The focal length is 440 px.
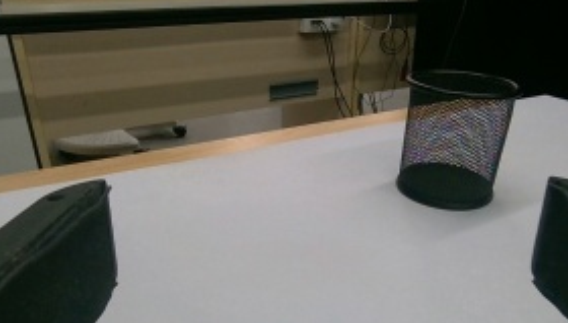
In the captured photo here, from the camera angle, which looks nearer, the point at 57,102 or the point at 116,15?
the point at 116,15

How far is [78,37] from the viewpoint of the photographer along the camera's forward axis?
1.281 metres

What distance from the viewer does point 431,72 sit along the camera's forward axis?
15.43 inches

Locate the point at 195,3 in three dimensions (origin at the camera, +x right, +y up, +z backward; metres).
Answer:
(-0.279, 0.499, -1.384)

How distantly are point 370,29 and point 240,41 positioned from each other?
0.554 meters

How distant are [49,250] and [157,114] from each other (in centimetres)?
149.5

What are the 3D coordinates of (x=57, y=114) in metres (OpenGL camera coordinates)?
(-0.701, 0.144, -1.342)

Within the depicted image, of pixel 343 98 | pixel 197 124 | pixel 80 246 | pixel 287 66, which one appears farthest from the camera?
pixel 197 124

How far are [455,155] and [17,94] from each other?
1.275 m

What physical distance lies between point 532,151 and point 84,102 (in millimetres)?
1272

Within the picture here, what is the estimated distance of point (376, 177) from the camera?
42.0cm

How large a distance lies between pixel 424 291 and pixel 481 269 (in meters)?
0.050

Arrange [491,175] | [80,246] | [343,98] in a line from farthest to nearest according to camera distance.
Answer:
1. [343,98]
2. [491,175]
3. [80,246]

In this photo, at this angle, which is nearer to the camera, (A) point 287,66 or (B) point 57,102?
(B) point 57,102

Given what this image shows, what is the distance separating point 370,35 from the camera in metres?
1.761

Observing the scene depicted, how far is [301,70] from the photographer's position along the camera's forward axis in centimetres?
168.4

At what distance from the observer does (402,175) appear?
388 millimetres

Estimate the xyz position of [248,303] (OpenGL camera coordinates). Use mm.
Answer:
(-21, -83, -255)

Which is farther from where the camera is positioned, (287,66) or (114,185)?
(287,66)

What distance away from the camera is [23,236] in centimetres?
6.7

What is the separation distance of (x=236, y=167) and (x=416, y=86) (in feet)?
0.614

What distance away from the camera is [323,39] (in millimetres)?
1673

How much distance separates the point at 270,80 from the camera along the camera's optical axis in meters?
1.641
